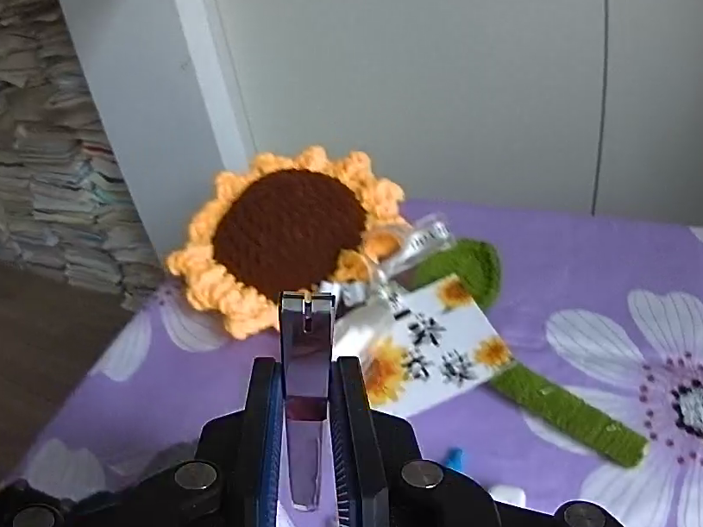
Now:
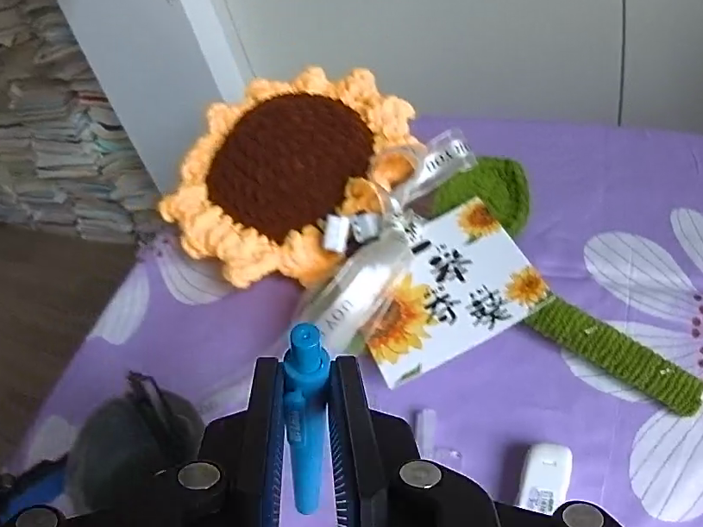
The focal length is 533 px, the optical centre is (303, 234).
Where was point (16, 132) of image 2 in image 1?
[17, 172]
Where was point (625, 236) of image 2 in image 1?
[585, 313]
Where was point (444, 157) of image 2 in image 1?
[427, 237]
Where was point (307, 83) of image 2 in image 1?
[309, 160]
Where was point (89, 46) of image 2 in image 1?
[100, 100]
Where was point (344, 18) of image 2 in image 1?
[344, 100]
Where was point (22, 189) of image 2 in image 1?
[15, 228]
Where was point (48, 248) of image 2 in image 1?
[35, 289]
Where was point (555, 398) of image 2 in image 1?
[512, 448]
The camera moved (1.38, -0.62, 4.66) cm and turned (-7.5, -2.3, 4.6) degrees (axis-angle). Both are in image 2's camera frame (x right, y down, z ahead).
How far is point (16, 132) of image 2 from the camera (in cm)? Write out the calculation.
In image 1: (17, 172)
Lens distortion: too large to triangulate
Depth by eye ≈ 119.9 cm
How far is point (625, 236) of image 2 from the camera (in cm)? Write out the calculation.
In image 1: (585, 313)
Lens distortion: too large to triangulate
Depth by eye ≈ 32.4 cm
